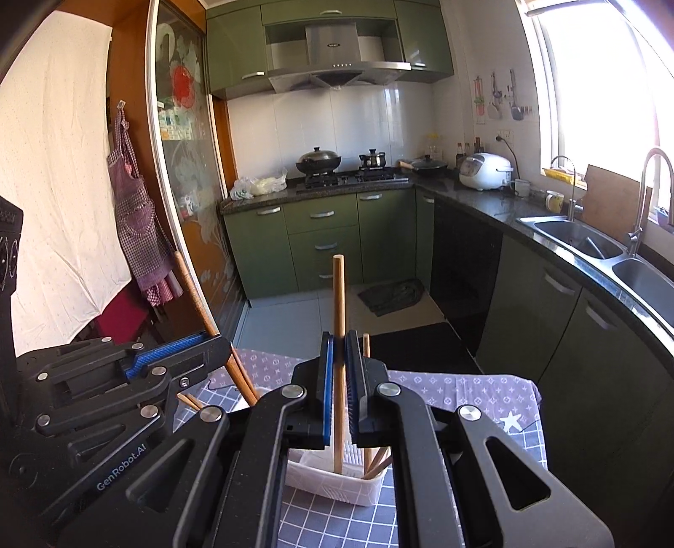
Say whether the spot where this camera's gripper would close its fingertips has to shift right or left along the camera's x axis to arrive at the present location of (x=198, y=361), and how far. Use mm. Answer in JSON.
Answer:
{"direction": "left", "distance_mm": 70}

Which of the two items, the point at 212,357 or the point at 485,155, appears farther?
the point at 485,155

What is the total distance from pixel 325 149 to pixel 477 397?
2024mm

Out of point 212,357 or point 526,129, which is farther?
point 526,129

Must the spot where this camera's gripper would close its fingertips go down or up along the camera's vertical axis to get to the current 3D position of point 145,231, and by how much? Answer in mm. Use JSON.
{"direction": "up", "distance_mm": 252}

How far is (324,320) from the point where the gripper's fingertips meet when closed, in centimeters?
162.8

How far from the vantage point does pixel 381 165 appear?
1761 millimetres

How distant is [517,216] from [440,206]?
0.508 metres

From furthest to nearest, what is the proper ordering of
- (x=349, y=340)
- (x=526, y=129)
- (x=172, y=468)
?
1. (x=526, y=129)
2. (x=349, y=340)
3. (x=172, y=468)

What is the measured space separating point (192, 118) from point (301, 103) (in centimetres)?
92.5

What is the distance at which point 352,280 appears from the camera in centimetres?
192.0

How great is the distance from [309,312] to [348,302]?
0.292 metres

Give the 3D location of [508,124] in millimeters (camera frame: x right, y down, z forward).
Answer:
(1077, -957, 1126)

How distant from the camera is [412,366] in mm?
1276

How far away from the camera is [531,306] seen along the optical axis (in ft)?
2.301

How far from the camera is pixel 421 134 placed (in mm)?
1909

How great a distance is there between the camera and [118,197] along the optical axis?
850mm

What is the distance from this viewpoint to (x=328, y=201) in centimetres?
160.4

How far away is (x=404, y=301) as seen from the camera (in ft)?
5.862

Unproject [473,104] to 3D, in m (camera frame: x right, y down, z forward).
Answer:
(1.002, -1.254, 1.364)

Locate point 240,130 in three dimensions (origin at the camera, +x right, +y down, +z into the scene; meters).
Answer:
(-0.766, -1.201, 1.763)

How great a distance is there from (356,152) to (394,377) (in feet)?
6.410

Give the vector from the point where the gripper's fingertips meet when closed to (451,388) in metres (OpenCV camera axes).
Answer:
(0.192, 0.146, 0.241)

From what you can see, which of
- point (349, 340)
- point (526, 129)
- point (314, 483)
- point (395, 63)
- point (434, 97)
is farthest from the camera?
point (434, 97)

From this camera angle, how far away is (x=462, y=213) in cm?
108.8

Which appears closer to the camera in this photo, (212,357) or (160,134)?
(212,357)

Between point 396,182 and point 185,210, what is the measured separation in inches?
50.82
